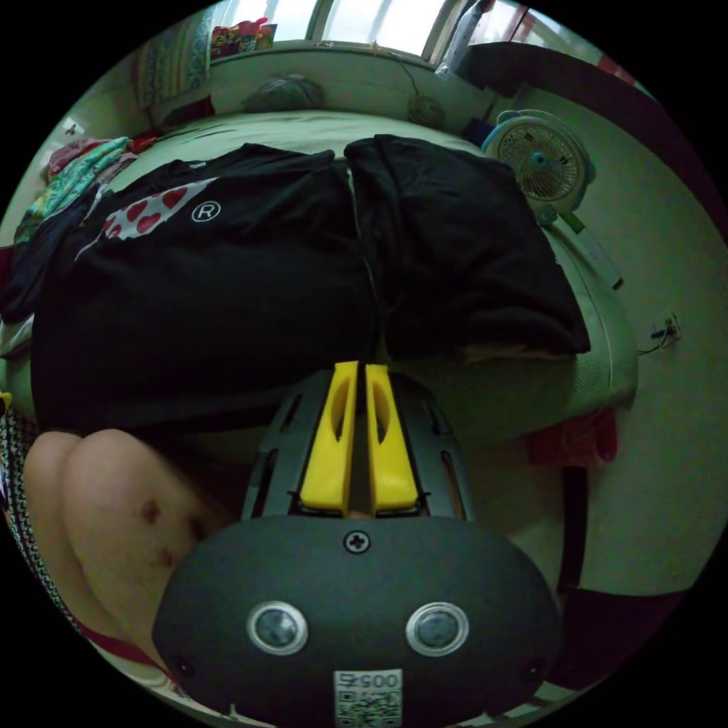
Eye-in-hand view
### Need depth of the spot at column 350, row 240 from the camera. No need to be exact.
21cm.

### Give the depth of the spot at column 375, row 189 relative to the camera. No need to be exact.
19cm.

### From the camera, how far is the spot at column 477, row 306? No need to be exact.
14cm.

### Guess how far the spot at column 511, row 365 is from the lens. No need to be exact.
20cm.

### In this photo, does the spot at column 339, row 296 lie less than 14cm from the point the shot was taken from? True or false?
False.

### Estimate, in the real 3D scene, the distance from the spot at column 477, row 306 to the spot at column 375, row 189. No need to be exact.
16cm.

